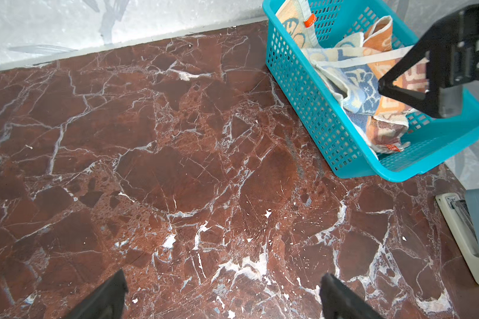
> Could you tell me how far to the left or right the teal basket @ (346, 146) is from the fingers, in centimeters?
Estimate: 19.5 centimetres right.
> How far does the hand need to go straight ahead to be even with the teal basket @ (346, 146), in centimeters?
22.8 centimetres along the approach axis.
